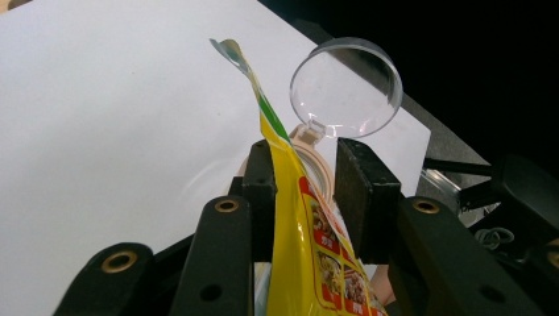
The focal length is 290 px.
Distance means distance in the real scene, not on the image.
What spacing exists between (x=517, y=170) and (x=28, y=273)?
1.704 feet

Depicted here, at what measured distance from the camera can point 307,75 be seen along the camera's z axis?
0.204 metres

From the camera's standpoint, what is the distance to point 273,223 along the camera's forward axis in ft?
0.272

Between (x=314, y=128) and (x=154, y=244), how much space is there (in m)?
0.173

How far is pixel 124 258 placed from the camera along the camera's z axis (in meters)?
0.061

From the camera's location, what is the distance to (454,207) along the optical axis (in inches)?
55.38

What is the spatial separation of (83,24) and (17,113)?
0.126m

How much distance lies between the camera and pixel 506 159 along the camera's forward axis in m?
0.366

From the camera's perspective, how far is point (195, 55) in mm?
355

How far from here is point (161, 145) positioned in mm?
293

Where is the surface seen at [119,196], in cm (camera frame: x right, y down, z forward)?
(-14.6, 3.5, 25.9)

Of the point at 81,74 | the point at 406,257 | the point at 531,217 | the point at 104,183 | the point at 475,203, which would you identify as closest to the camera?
the point at 406,257

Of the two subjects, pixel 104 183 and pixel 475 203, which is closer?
pixel 104 183

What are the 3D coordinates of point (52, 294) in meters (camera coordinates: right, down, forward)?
(-0.171, 0.103, 0.214)

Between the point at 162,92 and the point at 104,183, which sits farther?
the point at 162,92

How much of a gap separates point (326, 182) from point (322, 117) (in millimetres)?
53

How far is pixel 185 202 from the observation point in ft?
0.914

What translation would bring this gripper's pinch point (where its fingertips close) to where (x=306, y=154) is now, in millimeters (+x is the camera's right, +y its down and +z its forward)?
(13, -5, 131)

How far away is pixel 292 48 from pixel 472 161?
147.4cm

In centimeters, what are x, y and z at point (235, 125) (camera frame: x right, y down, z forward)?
(-5.2, -3.8, 33.6)

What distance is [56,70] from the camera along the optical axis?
0.931 feet

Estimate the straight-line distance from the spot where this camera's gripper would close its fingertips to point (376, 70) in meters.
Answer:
0.116

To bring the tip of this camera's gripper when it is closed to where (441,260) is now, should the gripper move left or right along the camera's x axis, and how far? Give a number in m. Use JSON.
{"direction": "right", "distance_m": 0.023}

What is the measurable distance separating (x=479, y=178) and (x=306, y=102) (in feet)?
5.415

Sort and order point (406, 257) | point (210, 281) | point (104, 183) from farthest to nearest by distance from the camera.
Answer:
point (104, 183) > point (406, 257) > point (210, 281)

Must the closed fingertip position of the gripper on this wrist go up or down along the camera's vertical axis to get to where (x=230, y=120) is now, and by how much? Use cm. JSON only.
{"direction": "up", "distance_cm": 4.6}

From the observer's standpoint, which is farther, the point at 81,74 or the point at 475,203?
the point at 475,203
